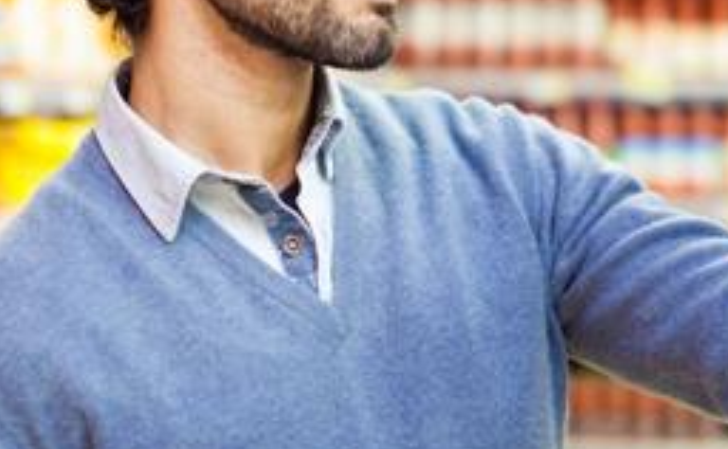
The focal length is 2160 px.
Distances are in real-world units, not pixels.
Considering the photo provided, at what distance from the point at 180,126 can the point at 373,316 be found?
0.27 metres

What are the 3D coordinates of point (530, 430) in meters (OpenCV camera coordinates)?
(0.16, 0.19, 2.05)

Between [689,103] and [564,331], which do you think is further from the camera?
[689,103]

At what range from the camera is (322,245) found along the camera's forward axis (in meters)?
2.03

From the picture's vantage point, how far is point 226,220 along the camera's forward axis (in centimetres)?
203

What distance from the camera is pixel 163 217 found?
2.00 m

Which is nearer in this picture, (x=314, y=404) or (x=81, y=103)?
(x=314, y=404)

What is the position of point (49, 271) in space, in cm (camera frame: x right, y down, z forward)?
(-28, 4, 196)

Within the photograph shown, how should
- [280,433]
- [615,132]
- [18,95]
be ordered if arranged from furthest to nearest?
[615,132], [18,95], [280,433]

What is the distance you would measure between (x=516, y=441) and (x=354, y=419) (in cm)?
19

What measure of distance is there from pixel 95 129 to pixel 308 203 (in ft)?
0.74

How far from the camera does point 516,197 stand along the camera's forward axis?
6.95 ft

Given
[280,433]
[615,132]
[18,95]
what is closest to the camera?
[280,433]

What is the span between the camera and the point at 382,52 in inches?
79.2

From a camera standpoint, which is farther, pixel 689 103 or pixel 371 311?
pixel 689 103

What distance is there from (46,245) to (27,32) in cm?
246

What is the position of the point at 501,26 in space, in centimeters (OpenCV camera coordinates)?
(42, -61, 664)

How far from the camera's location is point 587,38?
21.5 ft

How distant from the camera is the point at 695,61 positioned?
6.47m

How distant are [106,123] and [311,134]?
193mm

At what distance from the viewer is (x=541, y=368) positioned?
2080 mm

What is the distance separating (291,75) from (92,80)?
2.55 m

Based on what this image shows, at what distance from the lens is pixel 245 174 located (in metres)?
2.03
